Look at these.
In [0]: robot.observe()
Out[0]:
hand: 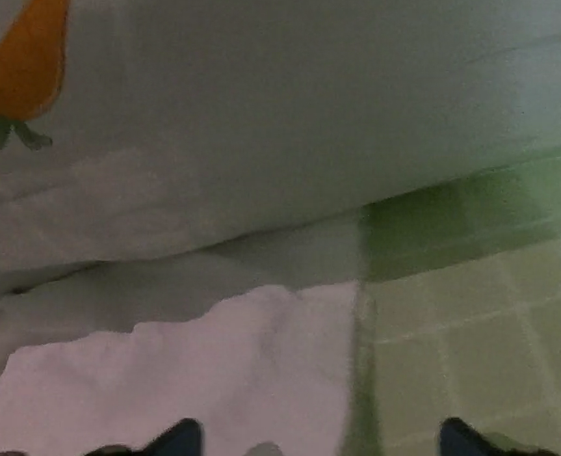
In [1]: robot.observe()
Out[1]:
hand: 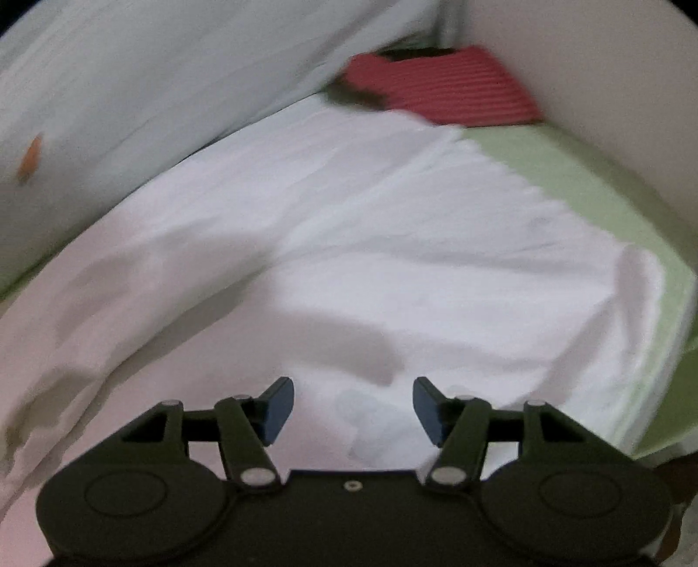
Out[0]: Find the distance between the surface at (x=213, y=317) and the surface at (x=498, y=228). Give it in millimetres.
145 millimeters
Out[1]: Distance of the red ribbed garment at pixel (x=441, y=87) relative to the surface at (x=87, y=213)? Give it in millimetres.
522 millimeters
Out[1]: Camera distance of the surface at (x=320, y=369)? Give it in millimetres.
199 millimeters
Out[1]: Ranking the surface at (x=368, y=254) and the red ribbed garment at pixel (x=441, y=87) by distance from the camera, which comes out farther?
the red ribbed garment at pixel (x=441, y=87)
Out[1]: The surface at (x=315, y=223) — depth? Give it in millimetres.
287 millimeters
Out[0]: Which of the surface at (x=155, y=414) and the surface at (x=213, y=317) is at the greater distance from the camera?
the surface at (x=213, y=317)
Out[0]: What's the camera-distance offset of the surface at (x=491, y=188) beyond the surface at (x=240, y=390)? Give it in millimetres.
61 millimeters
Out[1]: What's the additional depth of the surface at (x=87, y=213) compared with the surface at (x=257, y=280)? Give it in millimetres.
75 millimeters
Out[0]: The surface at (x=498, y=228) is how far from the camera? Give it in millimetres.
222 millimeters
